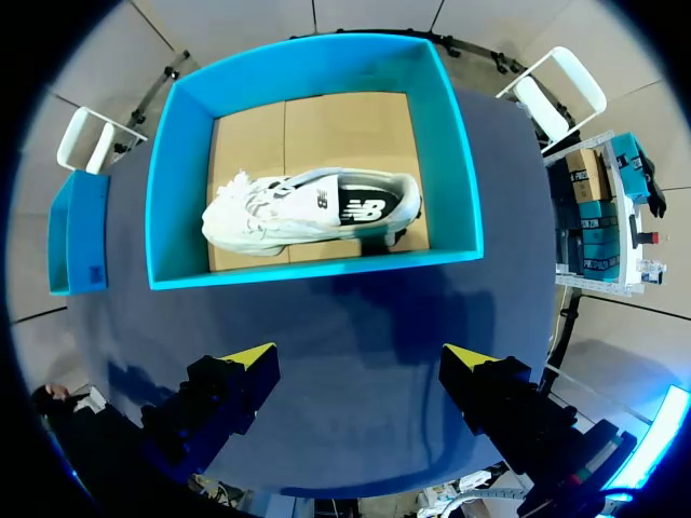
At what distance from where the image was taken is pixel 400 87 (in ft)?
0.98

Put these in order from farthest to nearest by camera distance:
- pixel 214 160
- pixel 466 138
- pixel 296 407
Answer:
pixel 296 407 > pixel 214 160 > pixel 466 138

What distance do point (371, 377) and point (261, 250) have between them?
0.870 ft

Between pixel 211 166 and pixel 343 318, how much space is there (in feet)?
1.13

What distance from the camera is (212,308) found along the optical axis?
324mm

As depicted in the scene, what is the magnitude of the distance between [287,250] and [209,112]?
0.30 m

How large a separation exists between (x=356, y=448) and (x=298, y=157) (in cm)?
55.5

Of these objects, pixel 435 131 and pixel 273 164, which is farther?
pixel 273 164

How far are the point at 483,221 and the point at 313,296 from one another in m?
0.30

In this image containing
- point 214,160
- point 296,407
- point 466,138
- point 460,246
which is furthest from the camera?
point 296,407

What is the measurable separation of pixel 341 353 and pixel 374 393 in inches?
3.88

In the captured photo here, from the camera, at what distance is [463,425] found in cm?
37.0

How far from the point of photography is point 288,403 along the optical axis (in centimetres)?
34.4

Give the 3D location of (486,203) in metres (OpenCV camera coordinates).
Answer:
(0.219, -0.108, 0.341)

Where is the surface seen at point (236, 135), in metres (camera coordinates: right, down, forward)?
(-0.212, -0.224, 0.303)

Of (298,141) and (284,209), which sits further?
(298,141)

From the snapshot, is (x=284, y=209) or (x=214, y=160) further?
(x=214, y=160)

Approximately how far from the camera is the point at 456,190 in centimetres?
22.7

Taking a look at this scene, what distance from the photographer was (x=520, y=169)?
1.120 feet

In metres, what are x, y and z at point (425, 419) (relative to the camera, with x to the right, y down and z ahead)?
(0.130, 0.304, 0.362)

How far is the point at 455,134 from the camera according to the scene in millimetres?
202

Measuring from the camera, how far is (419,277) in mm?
341

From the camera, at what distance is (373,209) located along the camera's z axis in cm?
28.3
